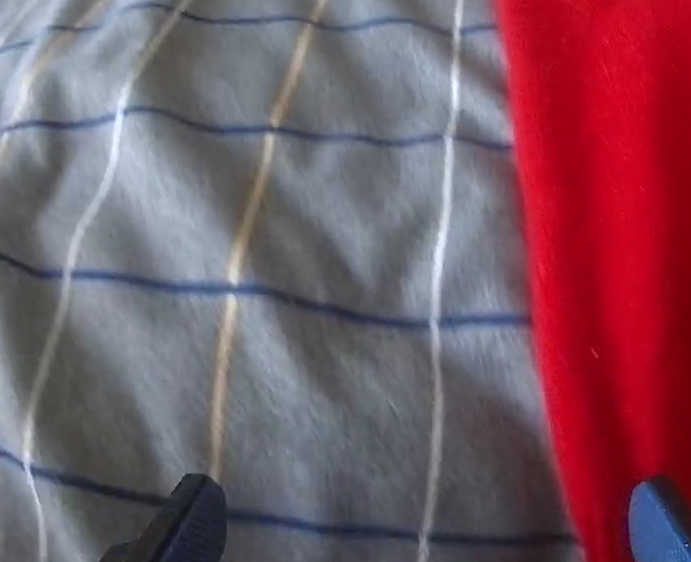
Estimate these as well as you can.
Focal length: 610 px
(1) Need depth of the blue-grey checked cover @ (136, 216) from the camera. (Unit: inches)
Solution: 6.1 inches
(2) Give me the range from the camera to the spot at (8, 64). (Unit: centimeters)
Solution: 20.5 centimeters
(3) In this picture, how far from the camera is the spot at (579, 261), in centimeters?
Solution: 13.2 centimeters
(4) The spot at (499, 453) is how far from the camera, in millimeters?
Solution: 128 millimeters
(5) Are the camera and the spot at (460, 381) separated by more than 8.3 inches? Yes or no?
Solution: no
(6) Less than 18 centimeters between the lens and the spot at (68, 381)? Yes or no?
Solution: yes
